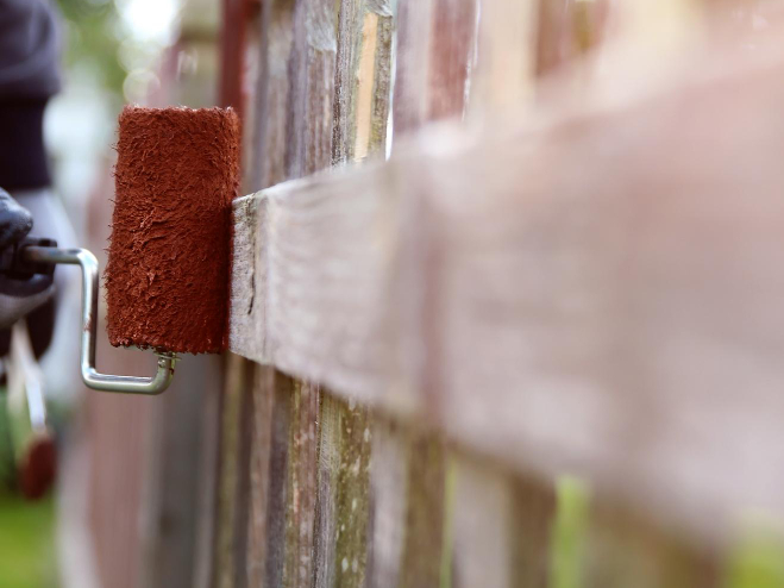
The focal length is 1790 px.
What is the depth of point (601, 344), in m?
0.426
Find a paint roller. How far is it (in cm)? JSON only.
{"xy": [158, 243], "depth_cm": 65.1}
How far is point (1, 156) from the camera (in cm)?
103.3
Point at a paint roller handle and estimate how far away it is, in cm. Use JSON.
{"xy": [89, 314], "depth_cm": 68.5}
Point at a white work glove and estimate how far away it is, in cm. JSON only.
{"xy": [62, 277], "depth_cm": 100.1}
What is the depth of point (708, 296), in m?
0.409
